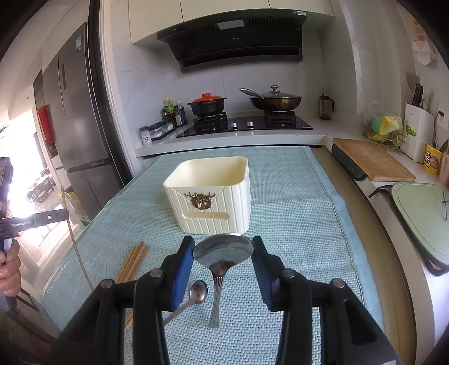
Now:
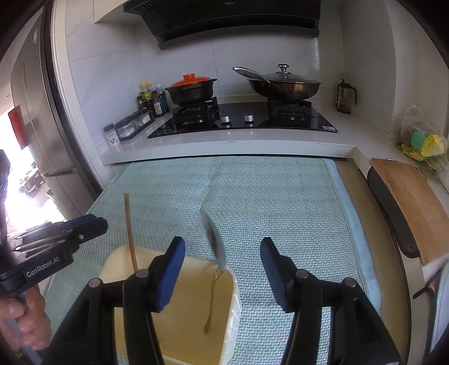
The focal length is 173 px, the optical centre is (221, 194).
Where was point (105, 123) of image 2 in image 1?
[140, 125]
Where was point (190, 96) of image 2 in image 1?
[207, 109]
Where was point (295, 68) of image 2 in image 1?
[285, 88]
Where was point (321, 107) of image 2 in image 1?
[307, 117]
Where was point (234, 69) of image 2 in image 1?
[240, 89]
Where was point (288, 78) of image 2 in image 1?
[278, 95]
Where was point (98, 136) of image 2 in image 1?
[134, 134]
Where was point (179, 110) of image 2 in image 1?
[198, 120]
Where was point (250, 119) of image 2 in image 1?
[251, 124]
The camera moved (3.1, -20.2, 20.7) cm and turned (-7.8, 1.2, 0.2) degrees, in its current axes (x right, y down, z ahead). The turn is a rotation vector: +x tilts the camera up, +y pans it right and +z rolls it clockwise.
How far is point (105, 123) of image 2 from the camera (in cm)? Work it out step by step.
Match in image 1: (140, 125)
Lens distortion: too large to triangulate
Estimated depth ≈ 65.0 cm
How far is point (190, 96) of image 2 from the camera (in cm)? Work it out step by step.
Match in image 1: (207, 109)
Lens distortion: too large to triangulate
Estimated depth ≈ 65.7 cm
